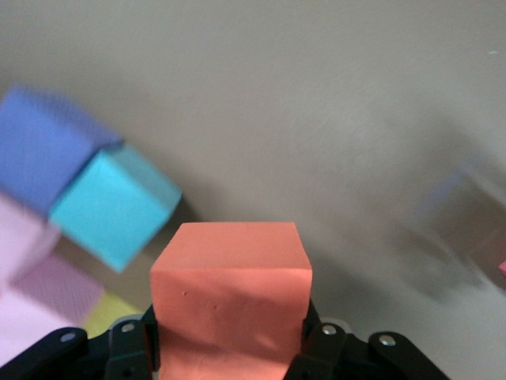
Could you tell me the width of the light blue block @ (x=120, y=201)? around 6.3 centimeters
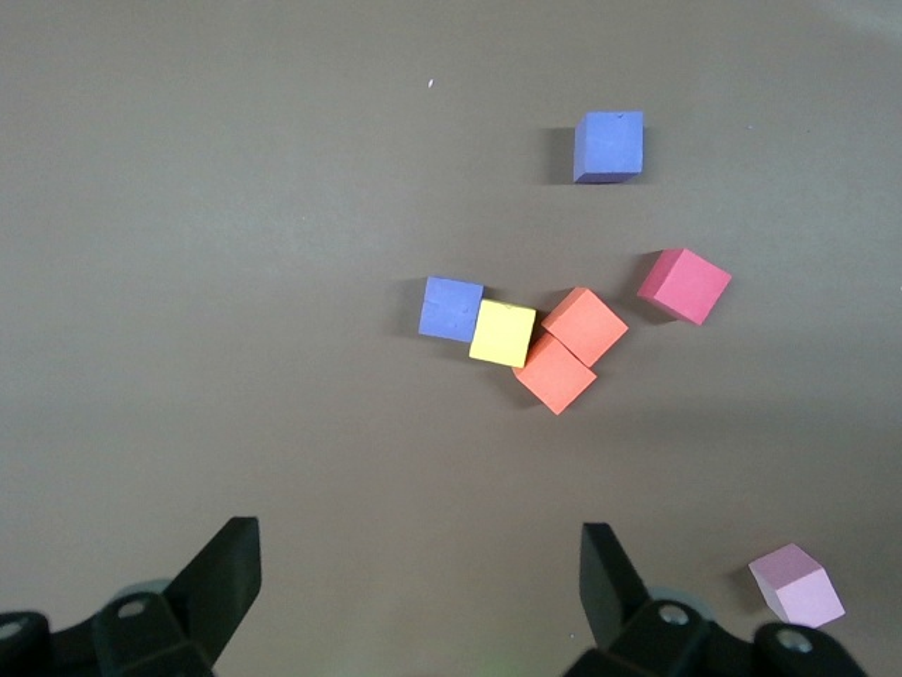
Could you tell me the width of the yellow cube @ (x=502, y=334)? around 5.8 centimeters
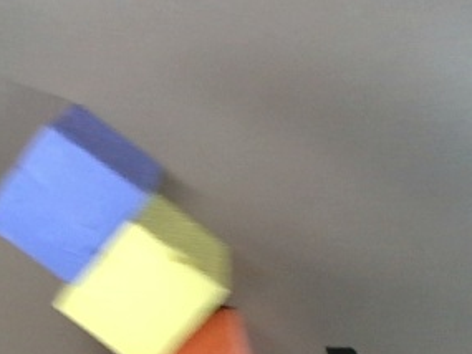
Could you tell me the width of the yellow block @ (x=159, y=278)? around 8.2 centimeters
